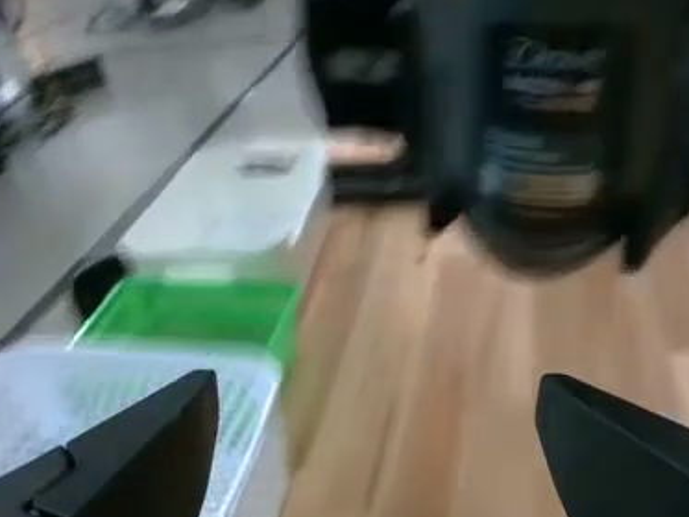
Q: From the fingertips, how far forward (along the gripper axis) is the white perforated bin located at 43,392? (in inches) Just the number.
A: 9.8
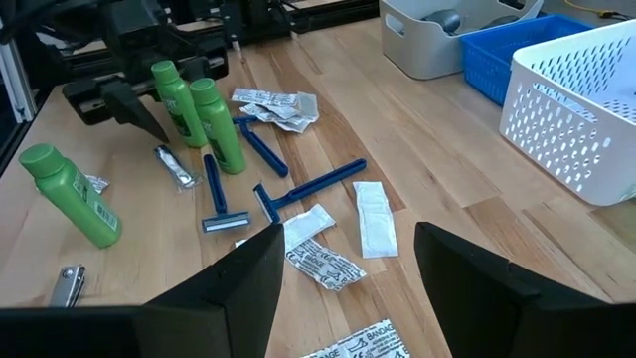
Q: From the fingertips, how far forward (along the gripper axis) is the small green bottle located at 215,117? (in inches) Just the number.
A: 7.8
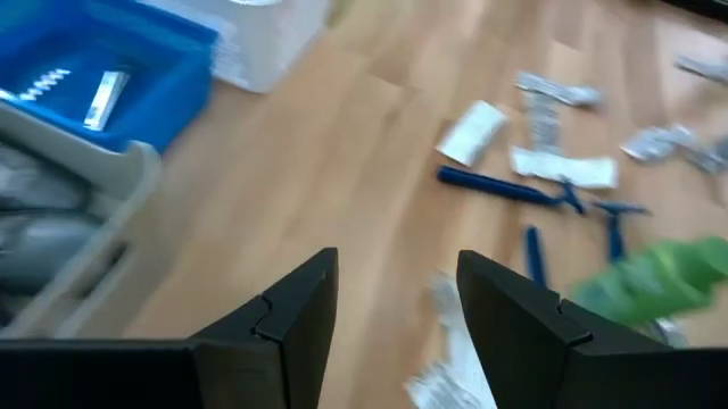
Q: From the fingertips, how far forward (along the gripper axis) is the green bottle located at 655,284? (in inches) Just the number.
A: 2.8
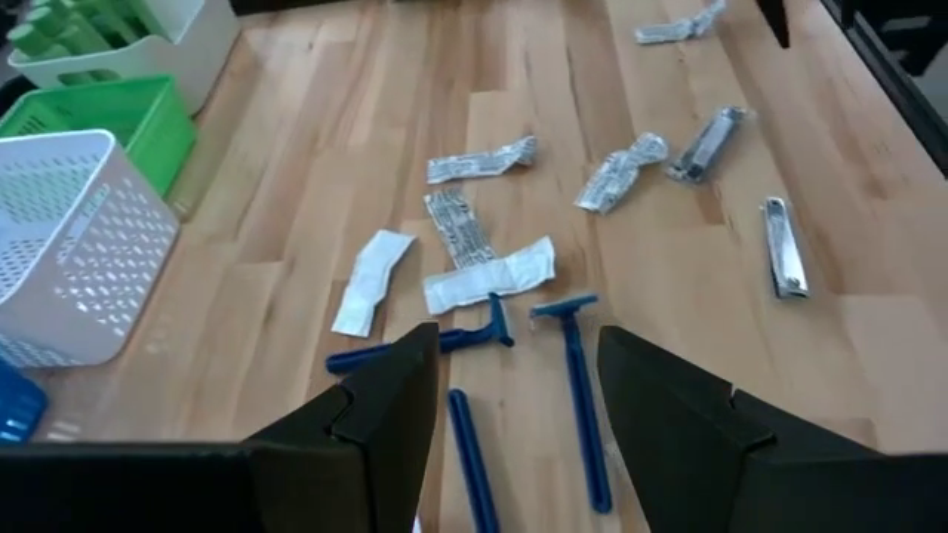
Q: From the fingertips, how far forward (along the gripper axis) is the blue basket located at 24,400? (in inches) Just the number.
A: 5.9
